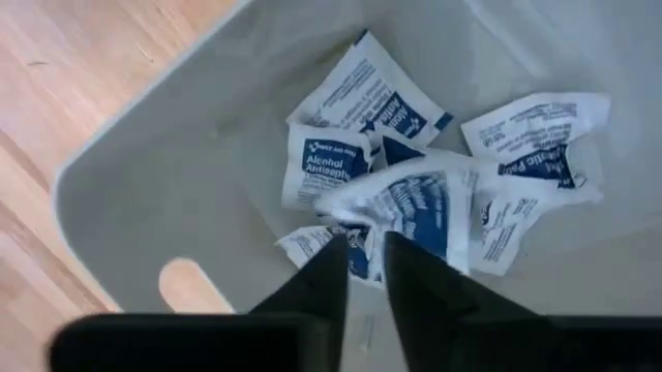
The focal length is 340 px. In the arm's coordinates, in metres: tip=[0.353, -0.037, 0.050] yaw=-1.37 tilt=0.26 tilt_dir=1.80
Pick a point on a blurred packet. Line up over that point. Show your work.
Blurred packet: pixel (415, 196)
Spot straight below the gripper: (376, 211)
Error right in the image ≈ 0.014 m
Error up in the image ≈ 0.007 m
Image right, in the arm's axes = (cos(yaw), sin(yaw)) = (cos(-1.37), sin(-1.37)) = (0.199, -0.980)
Image up, in the arm's axes = (-sin(yaw), cos(yaw)) = (0.980, 0.199)
Move = error right * image right + error up * image up = 0.014 * (0.199, -0.980) + 0.007 * (0.980, 0.199) = (0.010, -0.012) m
Target = tip + move = (0.353, -0.037) + (0.010, -0.012) = (0.363, -0.049) m
Length of the move = sqrt(0.010^2 + (-0.012)^2) = 0.016 m
Already lined up (within 0.02 m)? 0.016 < 0.02, so yes
